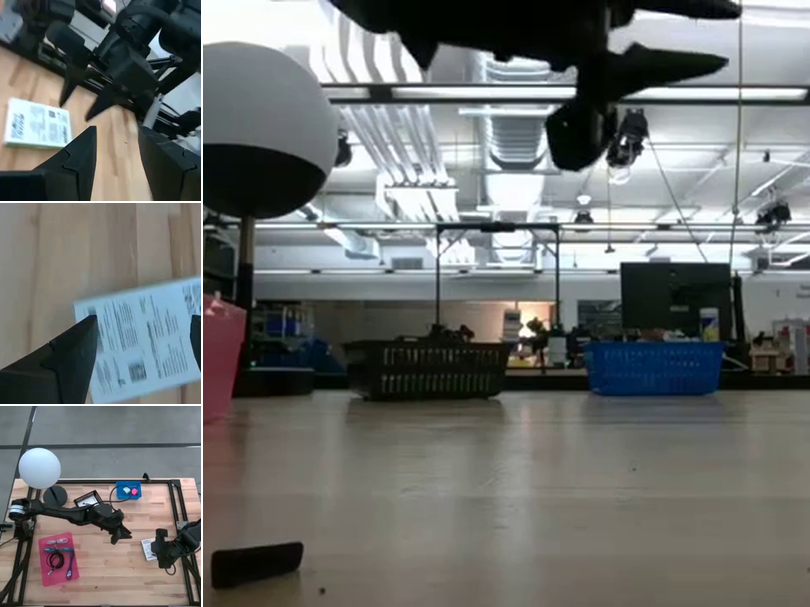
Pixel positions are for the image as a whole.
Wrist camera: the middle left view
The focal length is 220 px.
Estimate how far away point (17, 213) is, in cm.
19.8
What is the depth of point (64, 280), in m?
0.20
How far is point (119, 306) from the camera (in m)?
0.18
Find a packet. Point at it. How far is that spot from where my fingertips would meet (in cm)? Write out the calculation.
Where the fingertips would meet: at (148, 326), depth: about 10.9 cm
Packet: at (146, 340), depth: about 18.1 cm
Ahead = object depth - fingertip depth = 18.1 - 10.9 = 7.2 cm
Right of the fingertips: about 0.5 cm
Down from the fingertips: about 2.4 cm
Total distance = sqrt(ahead^2 + right^2 + down^2) = sqrt(7.2^2 + 0.5^2 + 2.4^2) = 7.6 cm
